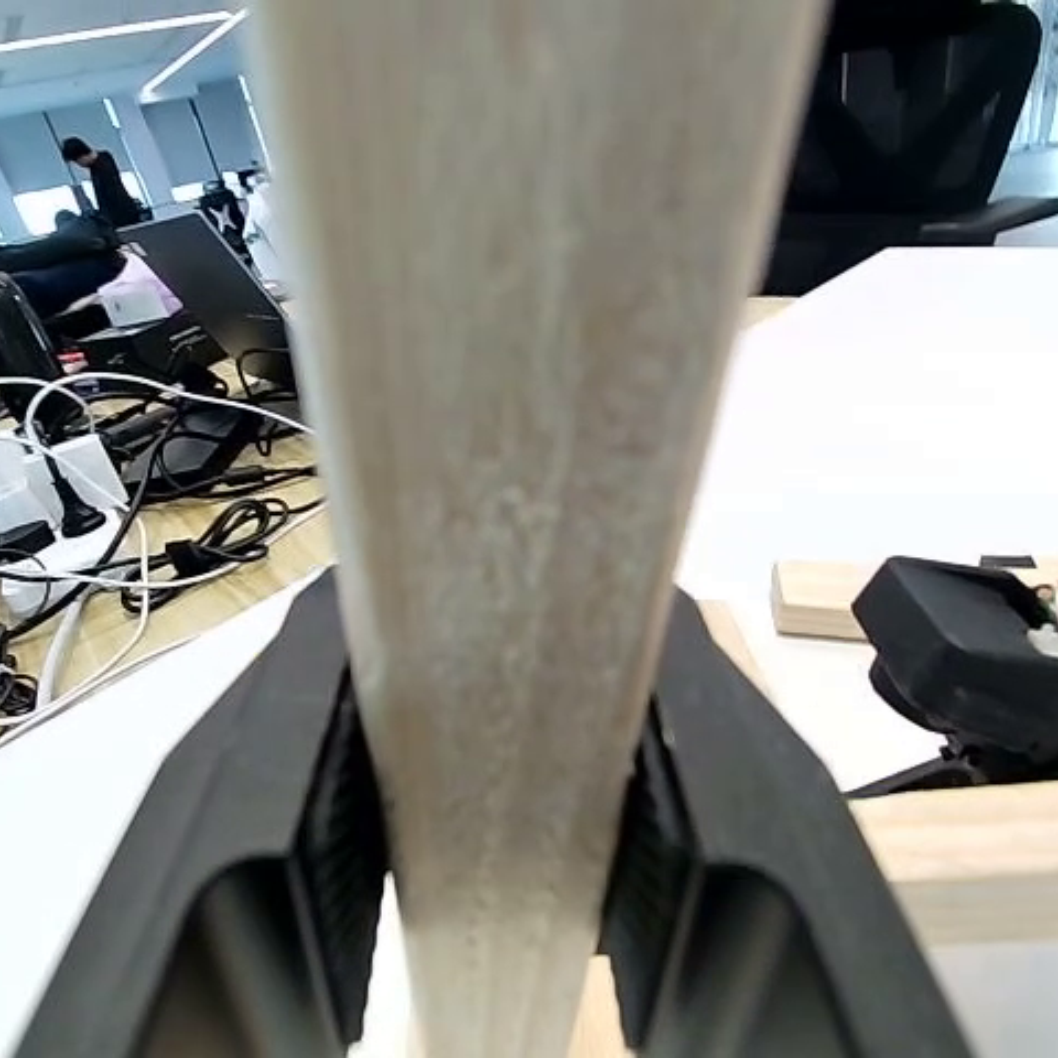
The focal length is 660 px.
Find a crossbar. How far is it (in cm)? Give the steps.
Position in the image: (1030, 856)
Edges: (1028, 786), (1040, 939)
Size in pixels = sqrt((1040 - 1028)^2 + (939 - 786)^2) = 153 px
Actual size ≈ 2.5 cm
Depth = focal length * actual size / size in pixels = 660 * 2.5 / 153 = 10.8 cm
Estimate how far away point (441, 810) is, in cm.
6.3
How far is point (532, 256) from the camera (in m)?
0.042
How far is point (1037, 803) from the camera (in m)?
0.111
